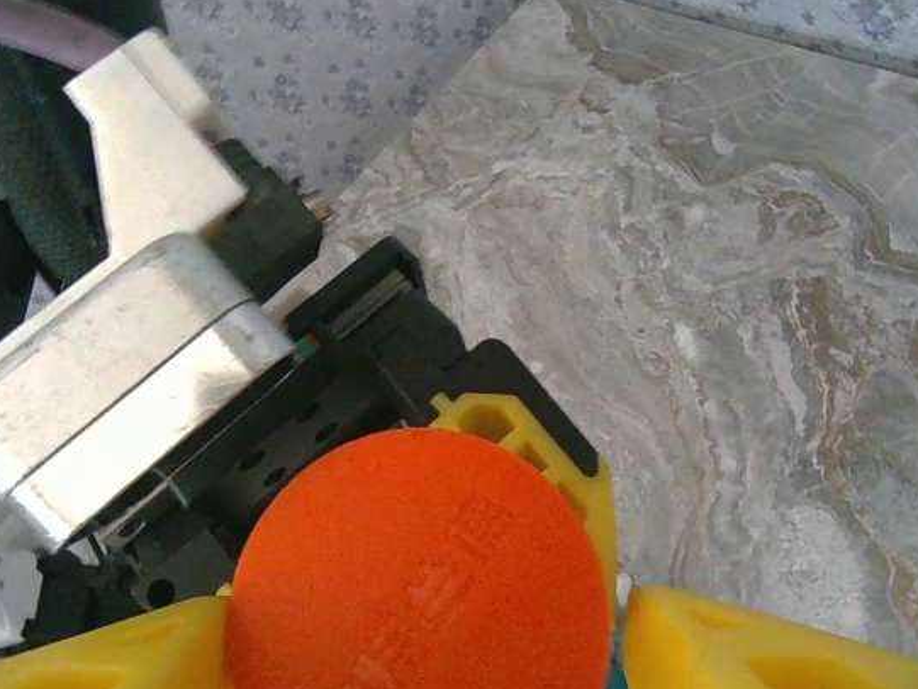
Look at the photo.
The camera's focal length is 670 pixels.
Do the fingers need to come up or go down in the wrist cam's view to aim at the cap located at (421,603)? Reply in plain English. Nudge it up.
